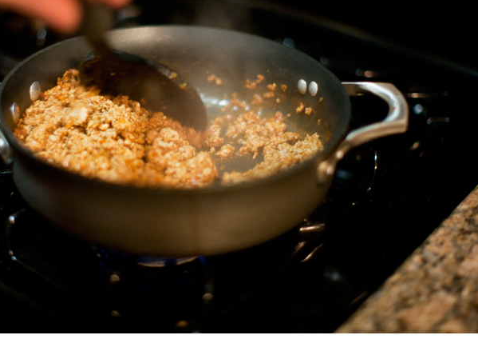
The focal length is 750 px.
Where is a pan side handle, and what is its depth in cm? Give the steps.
Pixel: (369, 130)
Edge pixels: (318, 181), (397, 89)
Apparent size = √((397 - 318)² + (181 - 89)²) = 121 px
True size ≈ 9.0 cm
Depth = focal length × true size / apparent size = 750 × 9.0 / 121 = 55.8 cm
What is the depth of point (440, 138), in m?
0.724
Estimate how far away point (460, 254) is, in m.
0.554
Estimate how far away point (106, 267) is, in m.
0.583
